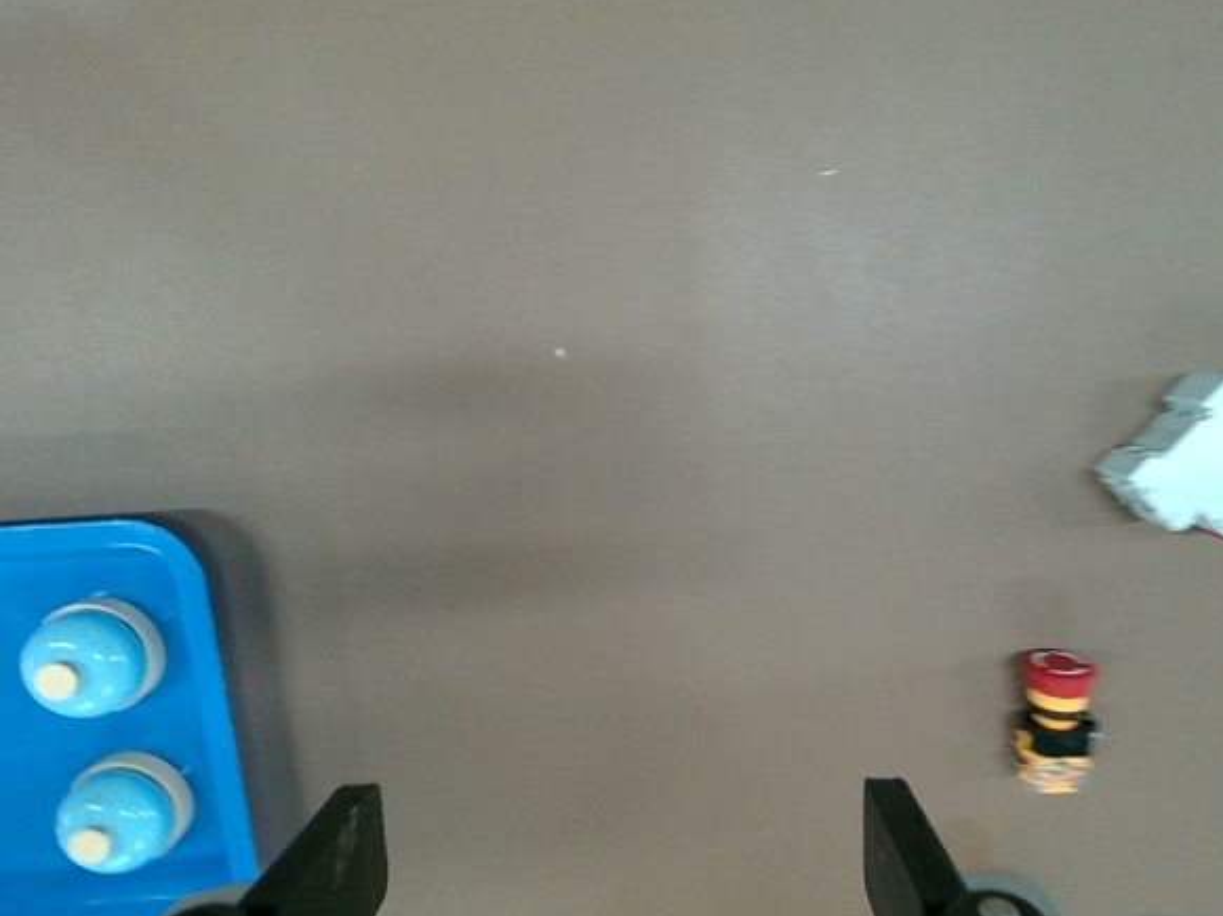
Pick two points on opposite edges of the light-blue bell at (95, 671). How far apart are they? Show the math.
Physical size ≈ 6.1 cm
Edges: (75, 602), (107, 712)
Size in pixels = √((107 - 75)² + (712 - 602)²) = 115 px
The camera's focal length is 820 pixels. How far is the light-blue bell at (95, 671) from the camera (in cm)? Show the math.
Distance from the camera = focal length · physical size / size in pixels = 820 · 6.1 / 115 = 43.5 cm
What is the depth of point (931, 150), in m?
0.415
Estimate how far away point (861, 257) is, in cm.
42.6
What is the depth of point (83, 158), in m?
0.408
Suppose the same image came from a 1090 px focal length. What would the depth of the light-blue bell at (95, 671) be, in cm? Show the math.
Distance from the camera = focal length · physical size / size in pixels = 1090 · 6.1 / 115 = 57.8 cm
